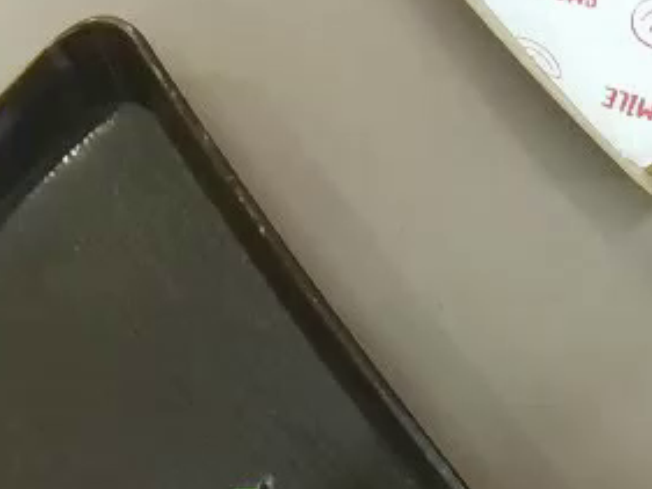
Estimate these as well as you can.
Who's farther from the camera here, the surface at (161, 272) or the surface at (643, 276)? surface at (161, 272)
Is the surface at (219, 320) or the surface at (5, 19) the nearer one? surface at (219, 320)
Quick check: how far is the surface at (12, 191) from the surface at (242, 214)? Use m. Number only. 0.103
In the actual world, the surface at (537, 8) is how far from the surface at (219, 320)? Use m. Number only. 0.139
